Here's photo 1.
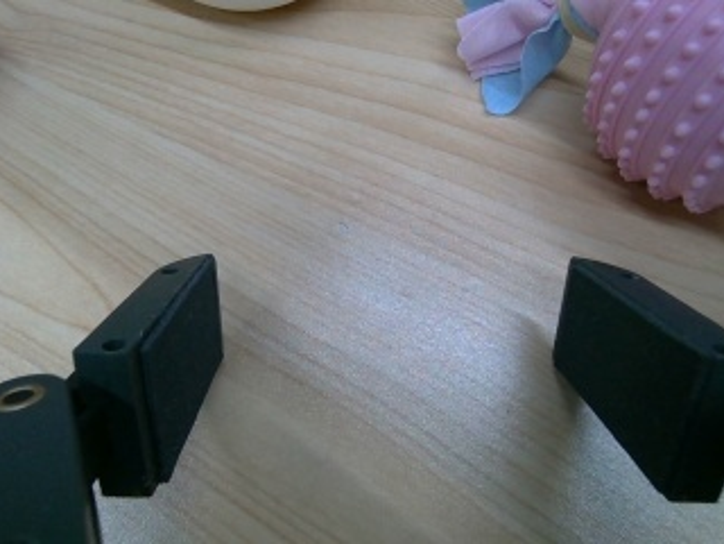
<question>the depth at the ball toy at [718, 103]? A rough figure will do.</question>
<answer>From the lens, the ball toy at [718, 103] is about 4 in away.</answer>
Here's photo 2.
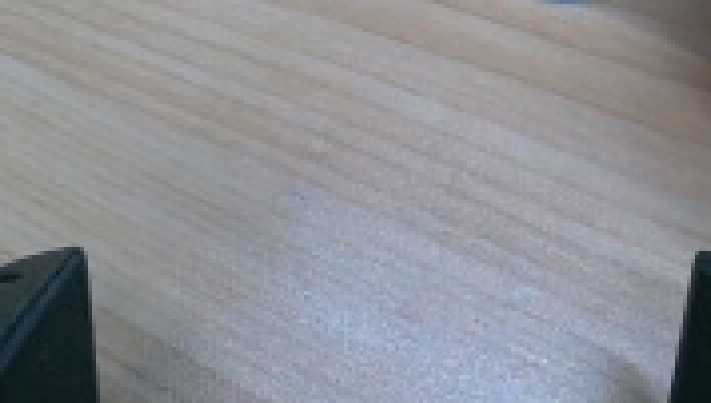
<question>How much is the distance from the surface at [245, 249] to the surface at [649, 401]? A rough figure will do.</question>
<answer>Measured in 3D, the distance from the surface at [245, 249] to the surface at [649, 401] is 2 in.</answer>
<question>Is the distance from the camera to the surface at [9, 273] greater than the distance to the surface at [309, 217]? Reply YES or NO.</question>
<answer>NO</answer>
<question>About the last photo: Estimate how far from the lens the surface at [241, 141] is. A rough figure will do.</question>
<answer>Judging by eye, the surface at [241, 141] is 5 in from the camera.</answer>
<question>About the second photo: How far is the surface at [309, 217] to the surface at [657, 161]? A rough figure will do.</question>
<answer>The distance from the surface at [309, 217] to the surface at [657, 161] is 2 in.</answer>
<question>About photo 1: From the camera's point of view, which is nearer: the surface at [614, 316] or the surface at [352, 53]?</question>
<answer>Measured from the camera, the closer of the surface at [614, 316] and the surface at [352, 53] is the surface at [614, 316].</answer>
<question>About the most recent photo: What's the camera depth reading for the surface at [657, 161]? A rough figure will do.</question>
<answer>From where the picture was taken, the surface at [657, 161] is about 5 in away.</answer>
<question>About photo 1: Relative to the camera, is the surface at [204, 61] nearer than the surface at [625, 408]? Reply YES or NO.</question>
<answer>NO</answer>
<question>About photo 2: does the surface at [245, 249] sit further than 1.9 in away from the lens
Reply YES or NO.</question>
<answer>YES</answer>
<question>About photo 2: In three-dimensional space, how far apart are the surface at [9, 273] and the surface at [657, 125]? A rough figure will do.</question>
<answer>In the real scene, the surface at [9, 273] and the surface at [657, 125] are separated by 4 in, point to point.</answer>
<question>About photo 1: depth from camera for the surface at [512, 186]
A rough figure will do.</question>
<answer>The range from the camera to the surface at [512, 186] is 5 in.</answer>
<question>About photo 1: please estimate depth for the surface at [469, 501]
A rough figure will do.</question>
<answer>The depth of the surface at [469, 501] is 4 in.</answer>
